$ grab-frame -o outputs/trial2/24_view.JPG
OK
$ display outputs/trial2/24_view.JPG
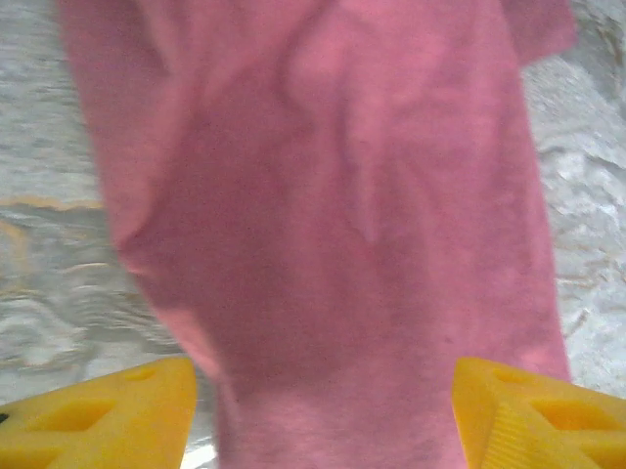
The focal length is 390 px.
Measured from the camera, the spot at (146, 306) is 13.6 centimetres away.
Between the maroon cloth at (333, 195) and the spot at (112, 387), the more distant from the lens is the maroon cloth at (333, 195).
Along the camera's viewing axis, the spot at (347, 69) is 16.0 centimetres out.
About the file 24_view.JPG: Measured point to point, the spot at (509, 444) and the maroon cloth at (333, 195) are 11.0 centimetres apart.
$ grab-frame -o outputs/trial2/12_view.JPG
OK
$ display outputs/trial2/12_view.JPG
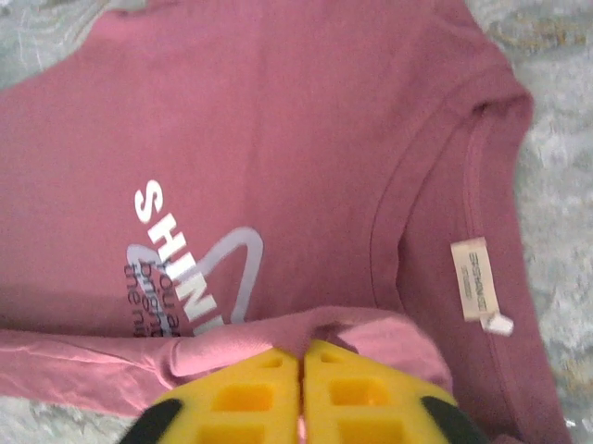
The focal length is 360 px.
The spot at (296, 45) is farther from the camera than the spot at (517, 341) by 3.9 centimetres.
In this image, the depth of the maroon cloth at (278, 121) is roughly 23.0 centimetres.
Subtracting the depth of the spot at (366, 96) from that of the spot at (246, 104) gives 3.7 centimetres.
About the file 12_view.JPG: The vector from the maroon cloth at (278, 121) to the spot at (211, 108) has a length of 5.5 centimetres.
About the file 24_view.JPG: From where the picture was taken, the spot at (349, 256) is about 15.9 centimetres away.
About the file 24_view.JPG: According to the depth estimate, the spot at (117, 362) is 13.4 centimetres from the camera.
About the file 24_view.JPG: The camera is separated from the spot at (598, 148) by 22.7 centimetres.
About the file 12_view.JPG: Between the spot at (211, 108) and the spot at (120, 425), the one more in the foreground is the spot at (211, 108).
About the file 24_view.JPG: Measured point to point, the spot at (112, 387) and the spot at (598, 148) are 27.0 centimetres apart.
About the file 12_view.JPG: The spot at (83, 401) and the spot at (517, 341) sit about 36.8 centimetres from each other.
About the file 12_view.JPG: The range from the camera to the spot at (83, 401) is 33.9 centimetres.
